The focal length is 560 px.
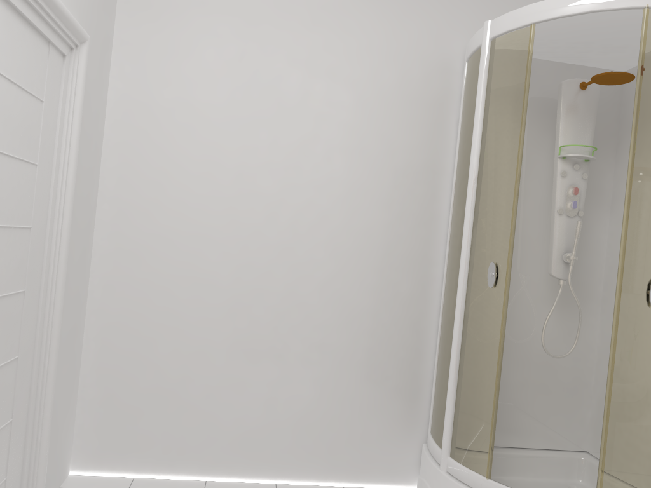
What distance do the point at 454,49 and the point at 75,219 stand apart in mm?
1961

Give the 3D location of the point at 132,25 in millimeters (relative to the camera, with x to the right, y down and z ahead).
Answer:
(-901, -1022, 2631)

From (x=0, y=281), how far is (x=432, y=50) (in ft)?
7.14

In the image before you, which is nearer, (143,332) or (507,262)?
(507,262)

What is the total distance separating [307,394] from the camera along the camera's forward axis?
2.76 metres

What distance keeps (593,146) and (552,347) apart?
1027 mm

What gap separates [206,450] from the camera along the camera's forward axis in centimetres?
270

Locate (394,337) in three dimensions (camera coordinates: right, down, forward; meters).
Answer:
(0.34, 0.46, 2.81)

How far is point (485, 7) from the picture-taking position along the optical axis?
2853mm

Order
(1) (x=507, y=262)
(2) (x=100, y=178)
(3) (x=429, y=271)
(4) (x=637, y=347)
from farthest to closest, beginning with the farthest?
(3) (x=429, y=271)
(2) (x=100, y=178)
(1) (x=507, y=262)
(4) (x=637, y=347)

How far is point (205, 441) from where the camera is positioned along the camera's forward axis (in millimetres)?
2696

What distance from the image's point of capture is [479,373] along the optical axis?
234 cm

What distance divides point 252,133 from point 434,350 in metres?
1.40

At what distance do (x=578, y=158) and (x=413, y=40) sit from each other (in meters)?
0.98

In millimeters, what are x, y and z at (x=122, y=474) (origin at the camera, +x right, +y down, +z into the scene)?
(-954, 1083, 2648)

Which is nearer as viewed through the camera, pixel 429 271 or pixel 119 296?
pixel 119 296

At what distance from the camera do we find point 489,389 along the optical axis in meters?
2.29

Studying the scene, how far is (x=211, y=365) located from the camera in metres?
2.70

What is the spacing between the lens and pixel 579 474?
2852 mm

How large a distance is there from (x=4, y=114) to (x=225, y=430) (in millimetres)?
1735

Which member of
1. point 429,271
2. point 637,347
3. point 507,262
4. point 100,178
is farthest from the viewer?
point 429,271

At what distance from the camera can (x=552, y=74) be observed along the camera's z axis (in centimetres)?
288

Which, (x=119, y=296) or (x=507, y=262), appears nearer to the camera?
(x=507, y=262)
